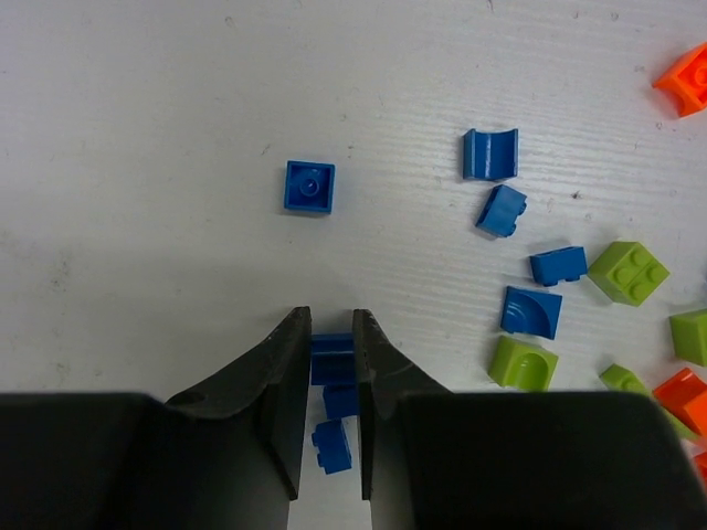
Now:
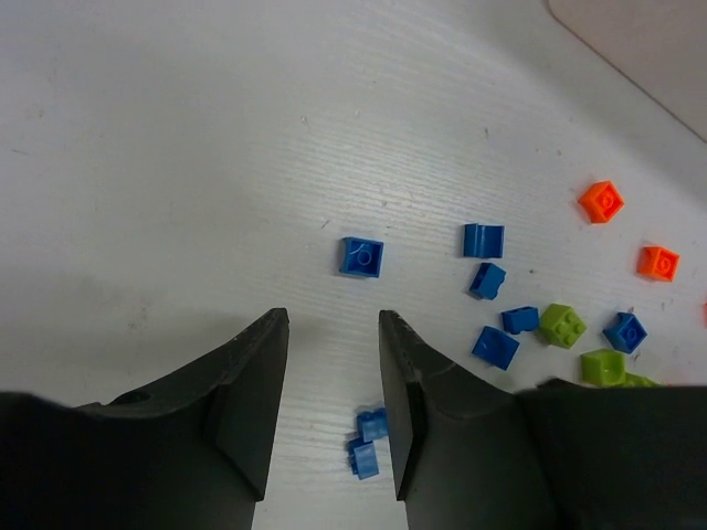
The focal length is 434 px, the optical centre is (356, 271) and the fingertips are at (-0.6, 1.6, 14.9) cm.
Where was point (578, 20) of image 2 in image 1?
out of view
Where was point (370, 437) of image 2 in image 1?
[336, 416]
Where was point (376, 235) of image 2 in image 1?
[333, 158]
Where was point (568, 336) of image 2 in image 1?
[635, 286]
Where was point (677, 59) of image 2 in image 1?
out of view
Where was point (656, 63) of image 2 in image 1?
out of view
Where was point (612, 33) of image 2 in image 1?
out of view
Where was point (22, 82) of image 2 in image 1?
out of view
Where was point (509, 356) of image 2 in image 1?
[553, 318]
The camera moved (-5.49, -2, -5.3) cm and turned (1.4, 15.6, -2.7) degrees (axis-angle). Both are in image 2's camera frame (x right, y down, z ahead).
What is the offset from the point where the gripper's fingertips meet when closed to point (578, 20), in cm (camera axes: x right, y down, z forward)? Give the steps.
Match in image 1: out of view, so can't triangulate
Depth by eye ≈ 20.8 cm
Right of the camera ≈ 10.8 cm
Down from the camera ≈ -12.2 cm
From the fingertips = (right, down, depth) − fingertips = (10.8, -12.2, 20.8) − (-0.6, 1.6, 14.9) = (11.4, -13.8, 5.9) cm
If I closed now, would that point be between the fingertips? no
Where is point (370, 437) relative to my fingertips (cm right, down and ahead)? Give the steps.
Match in image 1: (336, 416)
Lens distortion: small
With the camera's turn undone = (336, 416) rotated by (-1.4, -15.6, 2.7) degrees = (205, 432)
Disparity in x = 205 − 370 = -165 px
Pixels from centre = 205 − 356 = -151 px
Depth = (focal length × move right − pixels from centre × move ahead) ÷ disparity = (434 × (-5.49) − (-151) × (-5.3)) ÷ (-165) = (-2382.66 − 800.3) ÷ (-165) = -3182.96 ÷ (-165) = 19.3 cm
Right of the camera = (x − centre x) × depth ÷ focal length = (370 − 356) × 19.3 ÷ 434 = 0.6 cm
Down from the camera = (y − centre y) × depth ÷ focal length = (437 − 271) × 19.3 ÷ 434 = 7.4 cm
From the fingertips = (right, down, depth) − fingertips = (0.6, 7.4, 19.3) − (-0.6, 1.6, 14.9) = (1.2, 5.8, 4.4) cm
If I closed now, would that point be between the fingertips? no
